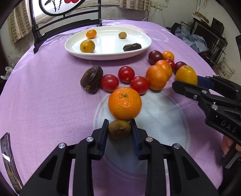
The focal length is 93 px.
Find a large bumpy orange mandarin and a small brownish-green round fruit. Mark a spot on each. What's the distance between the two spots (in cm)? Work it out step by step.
Large bumpy orange mandarin: pixel (124, 103), depth: about 10.7 cm
Small brownish-green round fruit: pixel (119, 129), depth: about 10.1 cm
Difference across the image: about 3.0 cm
Depth difference = 10.7 - 10.1 = 0.6 cm
Distance = sqrt(difference across the image^2 + depth difference^2) = sqrt(3.0^2 + 0.6^2) = 3.1 cm
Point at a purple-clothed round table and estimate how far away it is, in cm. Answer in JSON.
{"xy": [45, 98], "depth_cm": 14.0}
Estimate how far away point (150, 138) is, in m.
0.078
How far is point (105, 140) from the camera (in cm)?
9.2
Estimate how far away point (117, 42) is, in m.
0.253
